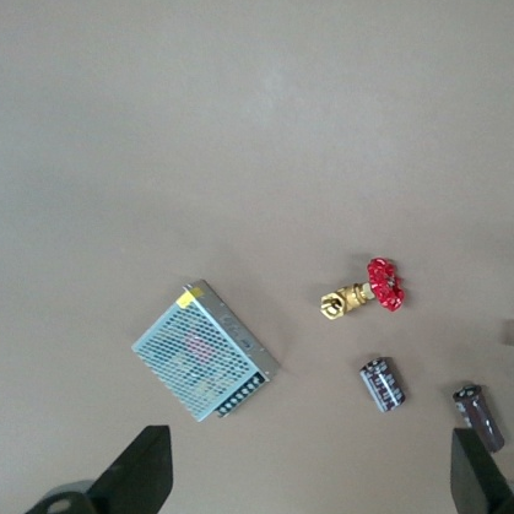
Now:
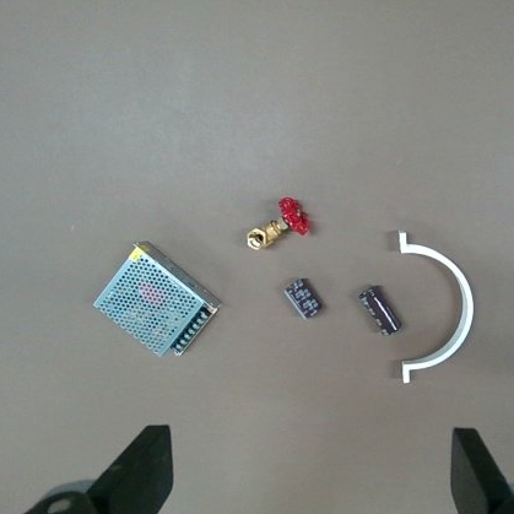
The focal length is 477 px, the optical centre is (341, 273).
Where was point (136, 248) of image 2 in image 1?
[187, 292]
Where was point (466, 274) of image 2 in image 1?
out of view
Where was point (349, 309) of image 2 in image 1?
[439, 407]
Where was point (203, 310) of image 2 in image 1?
[256, 376]
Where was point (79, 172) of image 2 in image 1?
[135, 186]
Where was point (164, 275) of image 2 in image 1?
[216, 330]
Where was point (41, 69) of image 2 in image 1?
[106, 58]
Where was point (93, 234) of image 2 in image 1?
[144, 261]
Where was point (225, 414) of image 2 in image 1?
[267, 492]
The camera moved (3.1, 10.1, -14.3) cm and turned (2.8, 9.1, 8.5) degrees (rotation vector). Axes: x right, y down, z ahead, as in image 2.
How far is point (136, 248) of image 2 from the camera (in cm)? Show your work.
Same point in image 1: (187, 292)
Lens distortion: small
Corrected for the turn = (187, 292) rotated by (-2.8, -9.1, -8.5) degrees = (104, 348)
Disparity in y = 348 - 248 = 100 px
Pixels from centre = 348 - 273 = 75 px
Depth = (focal length * move down - pixels from centre * move ahead) / disparity = (477 * 10.1 - 75 * (-14.3)) / 100 = (4817.7 - (-1072.5)) / 100 = 5890.2 / 100 = 58.9 cm
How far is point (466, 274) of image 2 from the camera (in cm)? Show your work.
Same point in image 1: out of view, so can't triangulate
Estimated depth ≈ 62.3 cm
